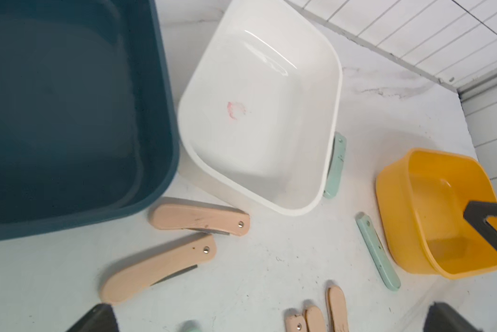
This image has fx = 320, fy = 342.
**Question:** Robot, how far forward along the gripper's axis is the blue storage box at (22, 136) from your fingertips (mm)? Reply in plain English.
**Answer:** Roughly 162 millimetres.

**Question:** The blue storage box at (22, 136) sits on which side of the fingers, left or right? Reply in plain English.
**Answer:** Left.

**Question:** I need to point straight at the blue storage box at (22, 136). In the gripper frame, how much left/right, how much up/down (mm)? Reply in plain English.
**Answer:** Go 191 millimetres to the left and 25 millimetres down.

